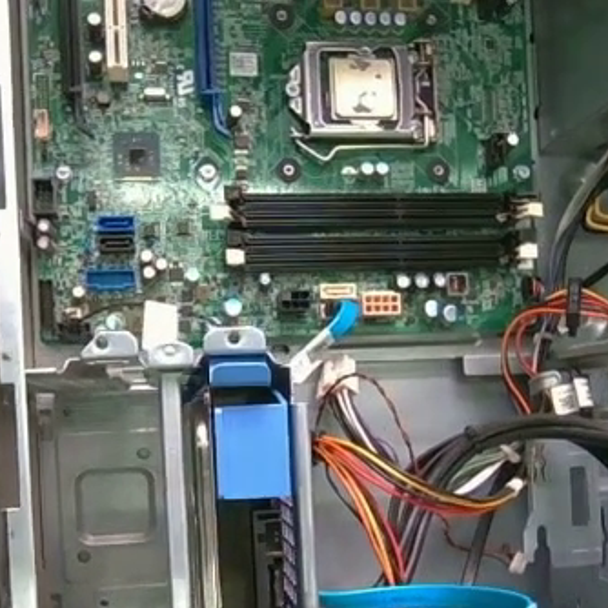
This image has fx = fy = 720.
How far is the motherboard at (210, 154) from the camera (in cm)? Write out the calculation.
Real span ≈ 24.7 cm
Edge pixels: (32, 155), (531, 153)
Span in pixels = √((531 − 32)² + (155 − 153)²) = 499 px
Depth = focal length × real span / span in pixels = 720 × 24.7 / 499 = 35.6 cm
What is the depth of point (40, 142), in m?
0.334
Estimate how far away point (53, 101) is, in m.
0.335
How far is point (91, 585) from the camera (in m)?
0.350
